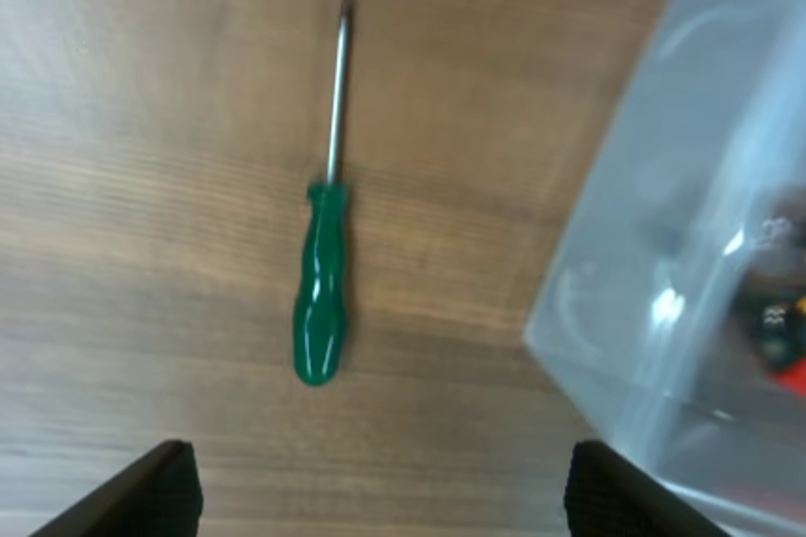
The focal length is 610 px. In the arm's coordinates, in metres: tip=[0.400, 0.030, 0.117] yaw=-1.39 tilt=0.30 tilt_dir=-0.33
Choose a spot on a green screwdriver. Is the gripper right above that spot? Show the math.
Green screwdriver: at (319, 325)
Where the gripper would land: (336, 285)
Error right in the image: about -0.007 m
Error up in the image: about -0.014 m
Image right, in the arm's axes = (cos(yaw), sin(yaw)) = (cos(-1.39), sin(-1.39)) = (0.180, -0.984)
Image up, in the arm's axes = (-sin(yaw), cos(yaw)) = (0.984, 0.180)
Move = error right * image right + error up * image up = -0.007 * (0.180, -0.984) + (-0.014) * (0.984, 0.180) = (-0.015, 0.004) m
Target = tip + move = (0.400, 0.030) + (-0.015, 0.004) = (0.385, 0.034) m
Length of the move = sqrt((-0.015)^2 + 0.004^2) = 0.016 m
Lined up (within 0.02 m)? 0.016 < 0.02, so yes
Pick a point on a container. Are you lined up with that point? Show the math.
Container: at (761, 138)
Where the gripper would land: (336, 285)
Error right in the image: about 0.166 m
Error up in the image: about 0.051 m
Image right, in the arm's axes = (cos(yaw), sin(yaw)) = (cos(-1.39), sin(-1.39)) = (0.180, -0.984)
Image up, in the arm's axes = (-sin(yaw), cos(yaw)) = (0.984, 0.180)
Move = error right * image right + error up * image up = 0.166 * (0.180, -0.984) + 0.051 * (0.984, 0.180) = (0.080, -0.154) m
Target = tip + move = (0.400, 0.030) + (0.080, -0.154) = (0.480, -0.124) m
Length of the move = sqrt(0.080^2 + (-0.154)^2) = 0.174 m
Lined up (within 0.02 m)? 0.174 >= 0.02, so no
